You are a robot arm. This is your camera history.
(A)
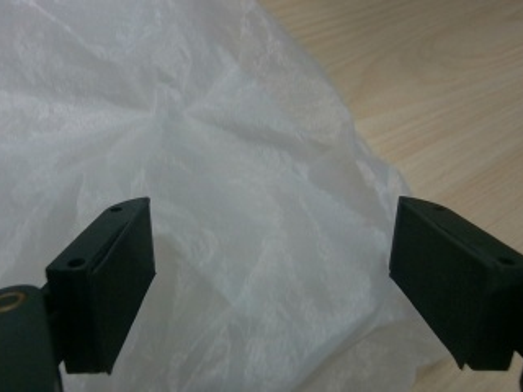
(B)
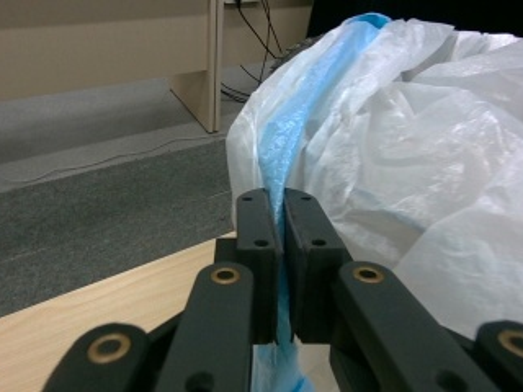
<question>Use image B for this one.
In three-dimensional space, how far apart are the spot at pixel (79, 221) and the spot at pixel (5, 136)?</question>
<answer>About 71.8 centimeters</answer>
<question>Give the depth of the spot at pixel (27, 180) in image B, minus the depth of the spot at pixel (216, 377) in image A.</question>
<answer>125.3 centimeters</answer>
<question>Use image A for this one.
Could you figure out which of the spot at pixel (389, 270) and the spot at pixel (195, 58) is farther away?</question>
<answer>The spot at pixel (195, 58)</answer>
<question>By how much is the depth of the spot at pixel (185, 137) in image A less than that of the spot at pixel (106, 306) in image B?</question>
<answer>18.7 centimeters</answer>
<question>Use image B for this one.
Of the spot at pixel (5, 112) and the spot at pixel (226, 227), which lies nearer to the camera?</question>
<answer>The spot at pixel (226, 227)</answer>
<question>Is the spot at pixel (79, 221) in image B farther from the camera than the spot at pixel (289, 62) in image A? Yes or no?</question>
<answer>Yes</answer>
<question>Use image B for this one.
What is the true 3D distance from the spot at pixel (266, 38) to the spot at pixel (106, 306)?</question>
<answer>About 146.8 centimeters</answer>
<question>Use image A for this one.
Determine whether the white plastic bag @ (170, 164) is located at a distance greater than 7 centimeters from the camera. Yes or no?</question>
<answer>Yes</answer>
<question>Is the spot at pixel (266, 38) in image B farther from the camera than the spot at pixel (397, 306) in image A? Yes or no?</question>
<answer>Yes</answer>
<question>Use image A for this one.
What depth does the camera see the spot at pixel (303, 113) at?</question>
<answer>About 16.9 centimeters</answer>
